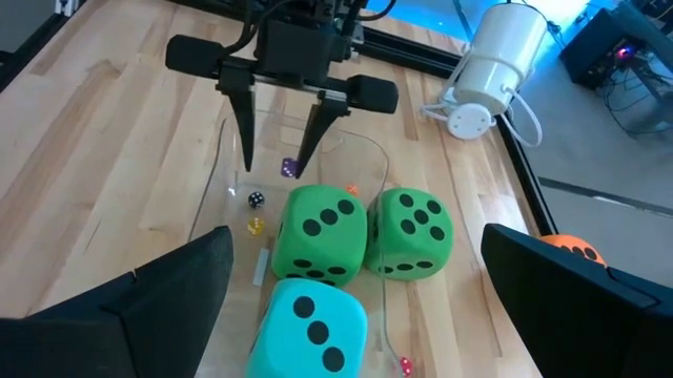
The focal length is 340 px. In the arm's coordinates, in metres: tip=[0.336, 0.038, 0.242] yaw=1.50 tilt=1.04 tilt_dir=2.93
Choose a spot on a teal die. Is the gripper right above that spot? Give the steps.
Teal die: at (311, 337)
Where the gripper would land: (289, 361)
Error right in the picture ≈ 0.015 m
Error up in the picture ≈ 0.017 m
Picture right, in the arm's axes = (cos(yaw), sin(yaw)) = (cos(1.50), sin(1.50)) = (0.071, 0.997)
Picture up, in the arm's axes = (-sin(yaw), cos(yaw)) = (-0.997, 0.071)
Move = error right * picture right + error up * picture up = 0.015 * (0.071, 0.997) + 0.017 * (-0.997, 0.071) = (-0.016, 0.016) m
Goal = tip + move = (0.336, 0.038) + (-0.016, 0.016) = (0.320, 0.054) m
Length of the move = sqrt((-0.016)^2 + 0.016^2) = 0.023 m
Lined up (within 0.02 m)? 0.023 >= 0.02, so no
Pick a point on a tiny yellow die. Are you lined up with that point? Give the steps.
Tiny yellow die: at (256, 225)
Where the gripper would land: (289, 361)
Error right in the picture ≈ -0.041 m
Error up in the picture ≈ 0.151 m
Picture right, in the arm's axes = (cos(yaw), sin(yaw)) = (cos(1.50), sin(1.50)) = (0.071, 0.997)
Picture up, in the arm's axes = (-sin(yaw), cos(yaw)) = (-0.997, 0.071)
Move = error right * picture right + error up * picture up = -0.041 * (0.071, 0.997) + 0.151 * (-0.997, 0.071) = (-0.153, -0.030) m
Goal = tip + move = (0.336, 0.038) + (-0.153, -0.030) = (0.183, 0.008) m
Length of the move = sqrt((-0.153)^2 + (-0.030)^2) = 0.156 m
Lined up (within 0.02 m)? 0.156 >= 0.02, so no
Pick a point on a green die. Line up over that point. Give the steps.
Green die: at (321, 243)
Where the gripper would land: (289, 361)
Error right in the picture ≈ 0.019 m
Error up in the picture ≈ 0.096 m
Picture right, in the arm's axes = (cos(yaw), sin(yaw)) = (cos(1.50), sin(1.50)) = (0.071, 0.997)
Picture up, in the arm's axes = (-sin(yaw), cos(yaw)) = (-0.997, 0.071)
Move = error right * picture right + error up * picture up = 0.019 * (0.071, 0.997) + 0.096 * (-0.997, 0.071) = (-0.094, 0.026) m
Goal = tip + move = (0.336, 0.038) + (-0.094, 0.026) = (0.242, 0.064) m
Length of the move = sqrt((-0.094)^2 + 0.026^2) = 0.098 m
Lined up before the move (within 0.02 m)? 0.098 >= 0.02, so no
